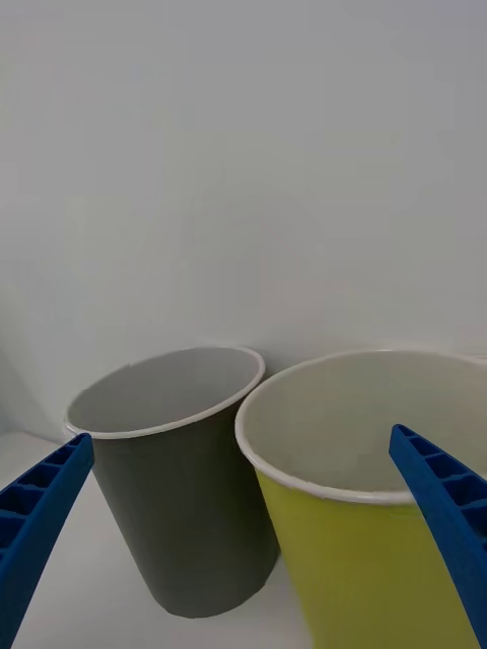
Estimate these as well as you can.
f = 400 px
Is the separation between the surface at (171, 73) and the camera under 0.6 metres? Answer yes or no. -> yes
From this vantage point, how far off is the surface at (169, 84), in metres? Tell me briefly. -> From where the picture was taken, the surface at (169, 84) is about 0.414 metres away.
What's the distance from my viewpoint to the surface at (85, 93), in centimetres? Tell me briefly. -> The surface at (85, 93) lies at roughly 47.6 centimetres from the camera.
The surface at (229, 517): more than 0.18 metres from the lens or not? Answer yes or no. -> yes
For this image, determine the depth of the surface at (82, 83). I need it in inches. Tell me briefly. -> The camera sees the surface at (82, 83) at a depth of 18.6 inches.
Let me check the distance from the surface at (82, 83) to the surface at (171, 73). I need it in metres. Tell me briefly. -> From the surface at (82, 83) to the surface at (171, 73) it is 0.138 metres.
